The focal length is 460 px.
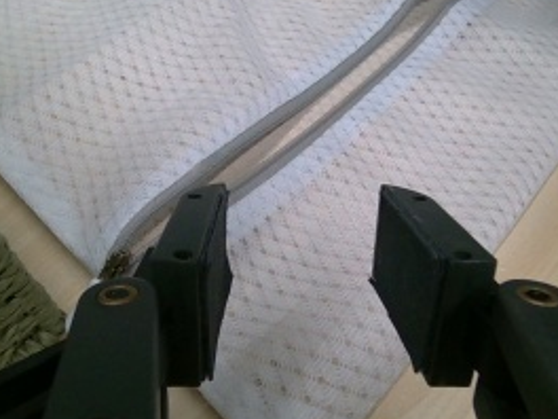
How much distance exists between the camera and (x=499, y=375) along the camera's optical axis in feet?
0.236

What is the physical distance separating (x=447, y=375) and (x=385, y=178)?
10.2 cm

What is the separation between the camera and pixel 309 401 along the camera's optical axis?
0.422 feet

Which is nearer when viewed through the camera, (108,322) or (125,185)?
(108,322)

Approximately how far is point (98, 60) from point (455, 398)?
18.6 cm

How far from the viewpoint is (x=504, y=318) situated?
71 mm

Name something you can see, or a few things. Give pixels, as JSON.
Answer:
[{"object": "mesh", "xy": [142, 62]}]

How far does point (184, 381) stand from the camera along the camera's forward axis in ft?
0.271

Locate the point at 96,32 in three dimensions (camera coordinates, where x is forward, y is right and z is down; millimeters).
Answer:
(204, -81, -78)

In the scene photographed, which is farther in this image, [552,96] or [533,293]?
[552,96]

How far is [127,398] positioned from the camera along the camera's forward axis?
52 millimetres

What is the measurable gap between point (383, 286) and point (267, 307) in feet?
0.159

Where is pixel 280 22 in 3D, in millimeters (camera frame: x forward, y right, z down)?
(218, 0, -88)

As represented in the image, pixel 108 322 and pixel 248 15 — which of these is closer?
pixel 108 322

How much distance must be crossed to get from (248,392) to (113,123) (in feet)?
0.370

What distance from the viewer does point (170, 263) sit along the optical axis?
78mm

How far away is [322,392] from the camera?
13.0 cm

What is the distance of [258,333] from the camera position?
138 mm
